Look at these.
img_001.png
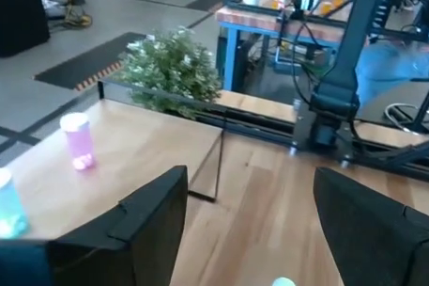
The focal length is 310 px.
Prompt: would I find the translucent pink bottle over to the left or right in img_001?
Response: left

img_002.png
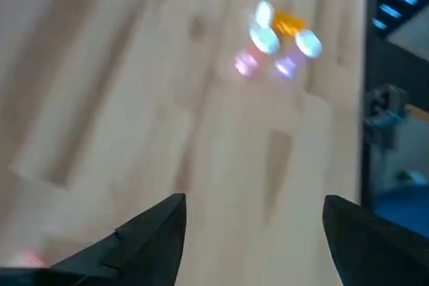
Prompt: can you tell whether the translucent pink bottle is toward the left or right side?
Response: right

